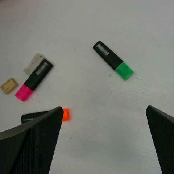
> Where along the depth axis is the pink highlighter at (34,80), counting from the camera, in cm? Roughly is fine. Leave out the unit.
31
> Give me the range from the camera to the orange highlighter at (66,115). Use cm. Roughly is fine. Leave out the unit.
30
> Does the tan block at (8,86) measure less than 1 cm from side to side?
No
> For this image, determine the depth of the green highlighter at (114,60). Use cm. Roughly is fine. Leave out the unit.
30
> What length does the tan block at (8,86) have, in cm? Roughly is fine. Leave out the unit.
4
> I'd like to know the distance between the pink highlighter at (34,80) and the orange highlighter at (66,115). Use cm. Roughly is fine. Leave out the unit.
10
